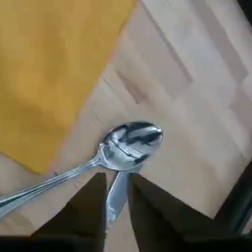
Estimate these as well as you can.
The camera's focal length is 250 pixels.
To get my fingers lined up with the spoon at (x=131, y=145), which way and how far do I move sideways? No need to be exact.
23 millimetres to the right.
Quick check: fingertips to the spoon at (x=131, y=145), along the approach axis, how far? No need to be exact.
100 millimetres.
